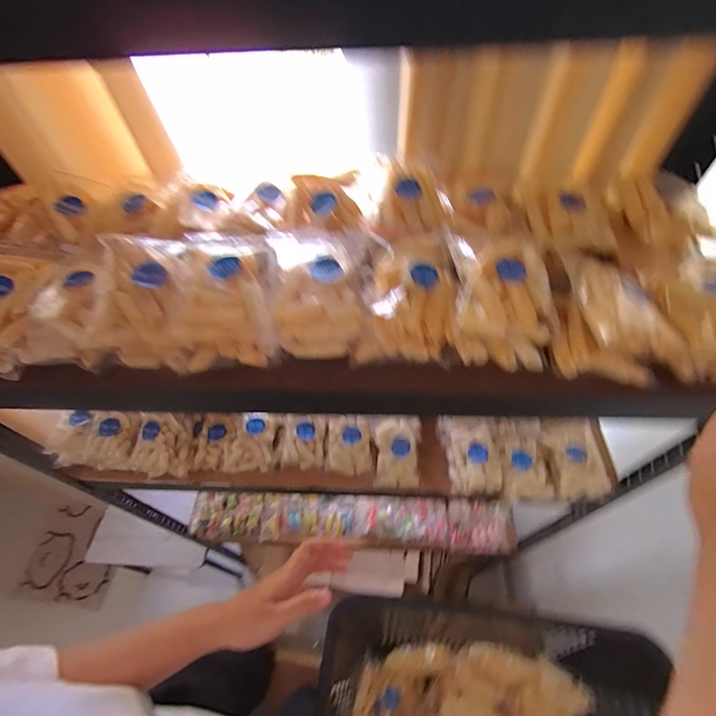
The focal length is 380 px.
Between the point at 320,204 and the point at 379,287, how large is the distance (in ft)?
0.482

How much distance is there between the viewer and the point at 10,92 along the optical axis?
0.400 metres

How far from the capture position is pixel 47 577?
1.789 meters

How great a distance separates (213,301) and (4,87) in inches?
13.20

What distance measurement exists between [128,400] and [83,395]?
46mm

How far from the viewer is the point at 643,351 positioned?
0.310 metres

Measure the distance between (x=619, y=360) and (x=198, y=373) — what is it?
37.4 cm

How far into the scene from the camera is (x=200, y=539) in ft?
3.636

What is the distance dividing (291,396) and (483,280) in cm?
21.6

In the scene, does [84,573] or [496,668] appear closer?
[496,668]

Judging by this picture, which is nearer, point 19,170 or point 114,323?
point 114,323

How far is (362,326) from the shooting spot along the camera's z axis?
34.4 centimetres

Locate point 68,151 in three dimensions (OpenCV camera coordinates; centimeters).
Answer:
(-39.0, -27.8, 50.9)

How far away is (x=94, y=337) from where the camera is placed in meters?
0.330

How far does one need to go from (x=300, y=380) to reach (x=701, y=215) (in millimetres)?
451

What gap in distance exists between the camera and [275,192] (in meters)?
0.451

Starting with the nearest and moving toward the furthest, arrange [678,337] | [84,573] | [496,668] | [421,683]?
[678,337] → [496,668] → [421,683] → [84,573]

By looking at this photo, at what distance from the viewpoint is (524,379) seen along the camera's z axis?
0.353 m

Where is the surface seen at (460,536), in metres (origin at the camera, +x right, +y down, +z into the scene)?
(0.290, 0.506, 1.072)

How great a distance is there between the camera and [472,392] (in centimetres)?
36.7

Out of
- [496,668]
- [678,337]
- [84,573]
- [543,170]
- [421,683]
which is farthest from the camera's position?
[84,573]

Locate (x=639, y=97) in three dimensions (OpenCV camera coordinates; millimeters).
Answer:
(335, -311, 450)

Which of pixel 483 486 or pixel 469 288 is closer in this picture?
pixel 469 288
